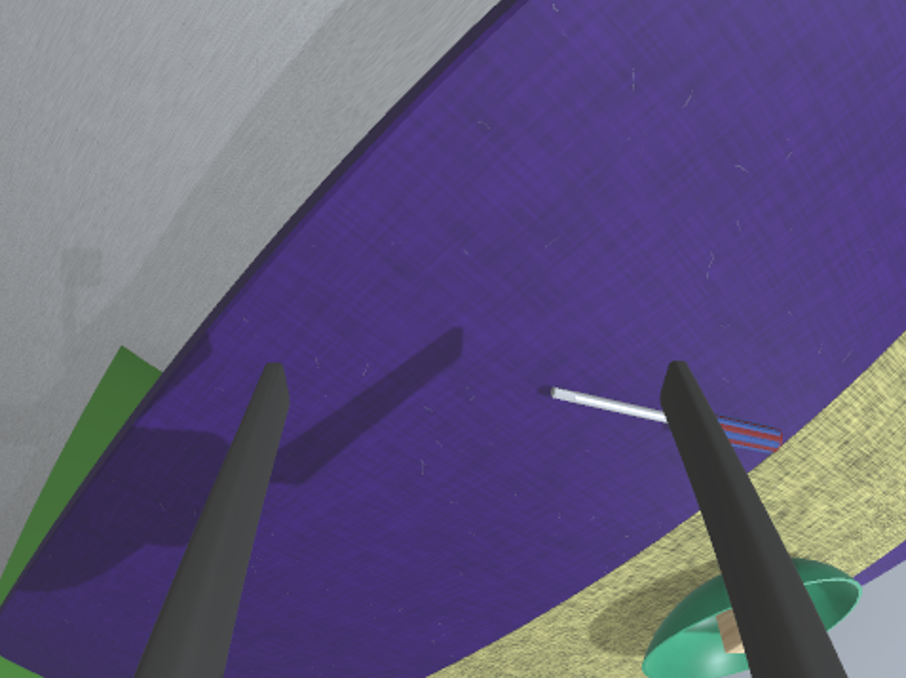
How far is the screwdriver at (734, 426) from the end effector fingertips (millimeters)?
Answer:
180 mm
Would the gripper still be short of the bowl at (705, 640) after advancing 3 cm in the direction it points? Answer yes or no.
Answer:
yes
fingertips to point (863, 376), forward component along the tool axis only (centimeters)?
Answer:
8.1 cm
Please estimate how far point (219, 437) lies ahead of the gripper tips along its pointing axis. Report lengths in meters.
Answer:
0.084 m
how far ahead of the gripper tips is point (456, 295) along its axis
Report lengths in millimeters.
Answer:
81 mm
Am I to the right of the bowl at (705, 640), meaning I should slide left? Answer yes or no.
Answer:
no
